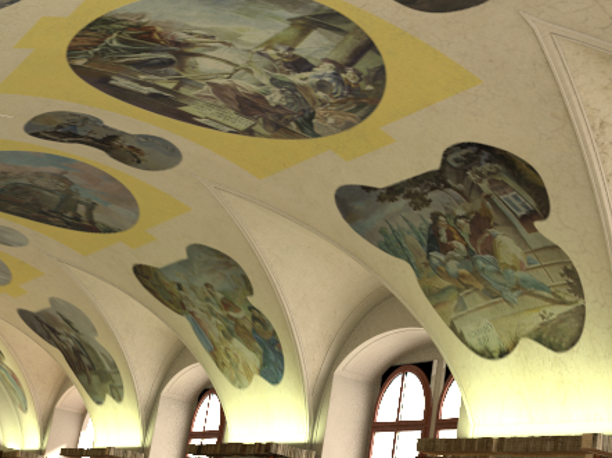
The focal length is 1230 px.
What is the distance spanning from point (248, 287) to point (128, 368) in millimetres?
7639

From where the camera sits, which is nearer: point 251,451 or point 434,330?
point 434,330

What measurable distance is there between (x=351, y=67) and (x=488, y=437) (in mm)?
5240

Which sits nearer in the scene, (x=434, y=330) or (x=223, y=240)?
(x=434, y=330)

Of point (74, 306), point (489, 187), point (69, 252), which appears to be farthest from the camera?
point (74, 306)

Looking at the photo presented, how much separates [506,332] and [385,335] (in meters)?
4.31

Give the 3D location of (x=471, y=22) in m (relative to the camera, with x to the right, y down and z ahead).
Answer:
(1.70, -2.14, 12.85)

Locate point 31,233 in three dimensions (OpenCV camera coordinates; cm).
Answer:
(-563, 9, 2481)

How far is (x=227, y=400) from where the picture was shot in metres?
24.7

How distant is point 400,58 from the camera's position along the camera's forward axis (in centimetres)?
1395

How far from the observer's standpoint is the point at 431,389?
20.9m

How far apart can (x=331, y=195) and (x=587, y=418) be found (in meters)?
4.66

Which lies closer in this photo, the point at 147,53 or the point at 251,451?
the point at 147,53

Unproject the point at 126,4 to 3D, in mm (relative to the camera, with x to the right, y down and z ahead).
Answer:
(-1988, -2491, 13472)

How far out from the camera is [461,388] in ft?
59.4

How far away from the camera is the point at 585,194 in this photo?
14480 millimetres

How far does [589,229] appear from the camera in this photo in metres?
14.8

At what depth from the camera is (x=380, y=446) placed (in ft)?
71.3

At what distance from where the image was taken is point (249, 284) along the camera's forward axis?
21.7m

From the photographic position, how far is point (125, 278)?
24972 millimetres

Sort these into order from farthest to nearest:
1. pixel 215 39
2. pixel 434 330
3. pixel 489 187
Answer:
pixel 434 330 > pixel 489 187 > pixel 215 39

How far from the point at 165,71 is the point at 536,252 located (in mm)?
5227

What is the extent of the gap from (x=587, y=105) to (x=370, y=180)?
4101 mm
